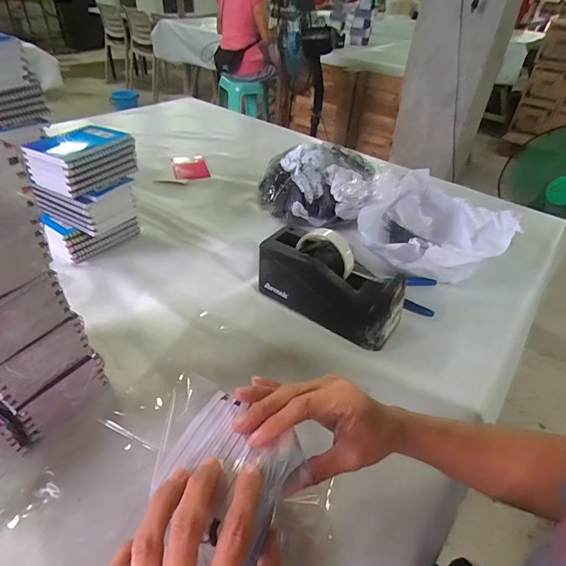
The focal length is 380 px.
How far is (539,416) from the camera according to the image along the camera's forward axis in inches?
53.50

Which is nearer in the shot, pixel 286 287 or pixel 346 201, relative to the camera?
pixel 286 287

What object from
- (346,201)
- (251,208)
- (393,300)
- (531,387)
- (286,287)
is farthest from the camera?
(531,387)

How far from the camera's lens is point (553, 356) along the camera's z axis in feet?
4.924

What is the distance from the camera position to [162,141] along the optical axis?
1099 millimetres

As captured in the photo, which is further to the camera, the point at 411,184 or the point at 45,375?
the point at 411,184

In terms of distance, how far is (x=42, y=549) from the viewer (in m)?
0.323

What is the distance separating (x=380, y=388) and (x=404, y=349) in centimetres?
7.7

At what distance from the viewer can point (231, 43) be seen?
221.4 centimetres

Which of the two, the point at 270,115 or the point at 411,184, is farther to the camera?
the point at 270,115

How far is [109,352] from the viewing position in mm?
480

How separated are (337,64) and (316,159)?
1645mm

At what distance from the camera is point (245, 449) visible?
26.5cm

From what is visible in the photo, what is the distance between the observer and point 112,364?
46.5cm

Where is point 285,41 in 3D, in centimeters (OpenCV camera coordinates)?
(0.9, -108.1, 171.9)

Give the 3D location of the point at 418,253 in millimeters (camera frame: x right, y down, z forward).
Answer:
(198, -42, 559)

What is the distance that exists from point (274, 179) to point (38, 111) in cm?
39.5

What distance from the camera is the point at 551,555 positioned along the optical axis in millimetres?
255

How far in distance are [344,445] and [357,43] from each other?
2632mm

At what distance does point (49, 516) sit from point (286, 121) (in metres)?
2.434

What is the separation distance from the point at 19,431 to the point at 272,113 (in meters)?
2.378

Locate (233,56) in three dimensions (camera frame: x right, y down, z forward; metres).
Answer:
(-0.292, -1.335, 2.255)

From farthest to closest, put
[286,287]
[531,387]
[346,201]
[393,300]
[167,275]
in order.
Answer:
[531,387]
[346,201]
[167,275]
[286,287]
[393,300]
